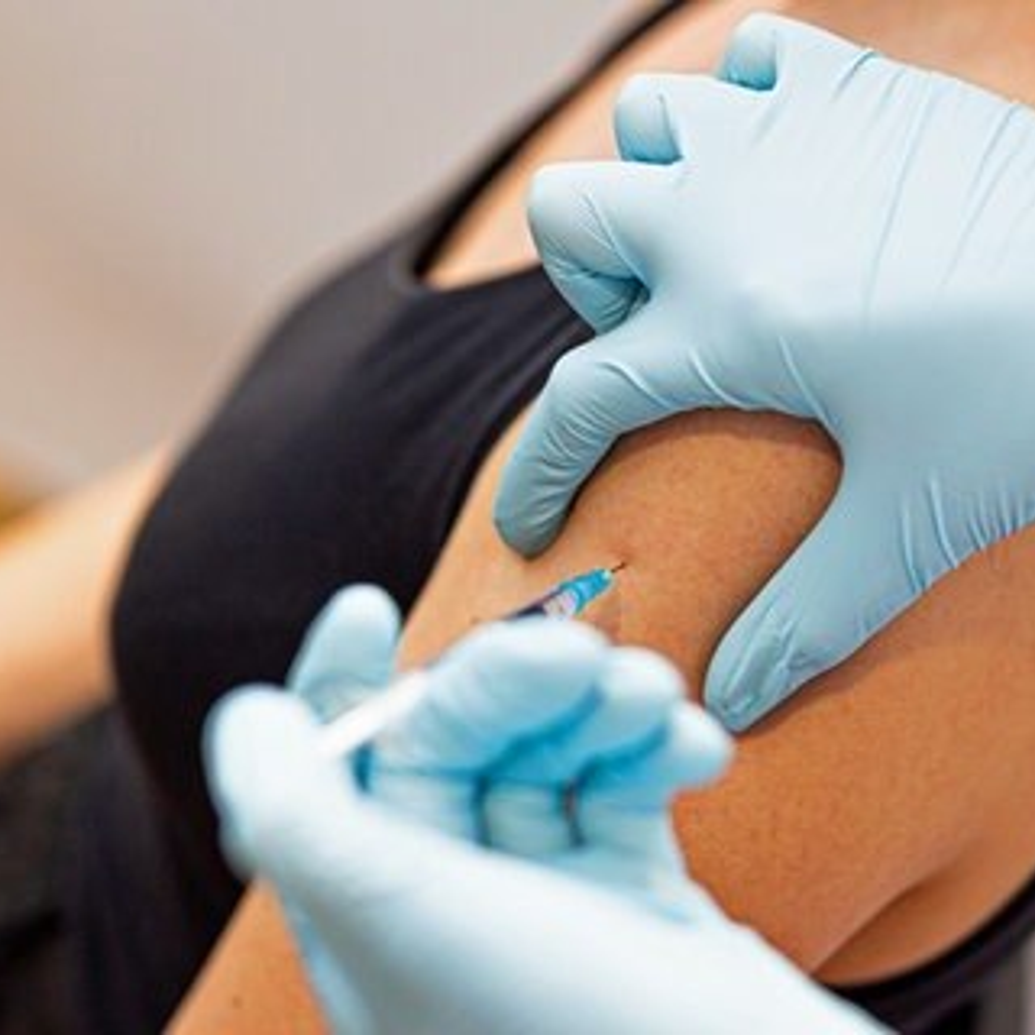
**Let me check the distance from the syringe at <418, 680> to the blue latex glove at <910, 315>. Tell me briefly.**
Looks like 0.164m.

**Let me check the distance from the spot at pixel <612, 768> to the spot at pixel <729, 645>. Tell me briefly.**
Looks like 0.111m.

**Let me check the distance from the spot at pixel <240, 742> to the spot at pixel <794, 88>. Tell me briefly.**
Looks like 0.238m.

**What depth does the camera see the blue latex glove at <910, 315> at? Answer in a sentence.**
The camera is 0.843m from the blue latex glove at <910, 315>.

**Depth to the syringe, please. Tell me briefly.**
About 0.757m from the camera.

